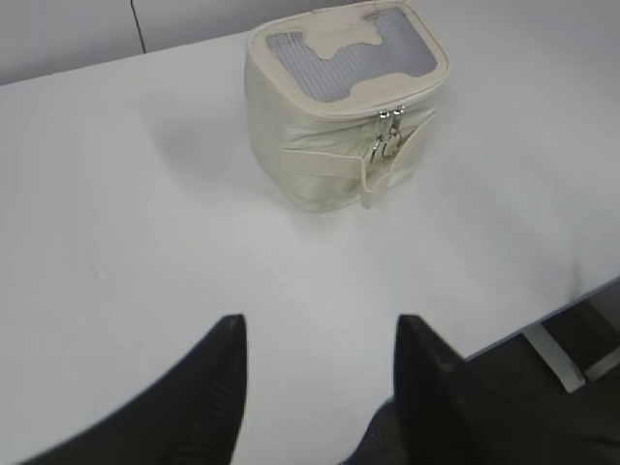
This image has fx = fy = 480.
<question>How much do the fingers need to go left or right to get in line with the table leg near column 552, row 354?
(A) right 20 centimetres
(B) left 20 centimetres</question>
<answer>(A)</answer>
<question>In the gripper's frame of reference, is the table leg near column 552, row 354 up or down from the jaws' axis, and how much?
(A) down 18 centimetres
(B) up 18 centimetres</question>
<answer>(A)</answer>
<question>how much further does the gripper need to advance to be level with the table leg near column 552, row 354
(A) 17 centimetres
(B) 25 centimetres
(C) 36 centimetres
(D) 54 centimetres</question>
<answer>(B)</answer>
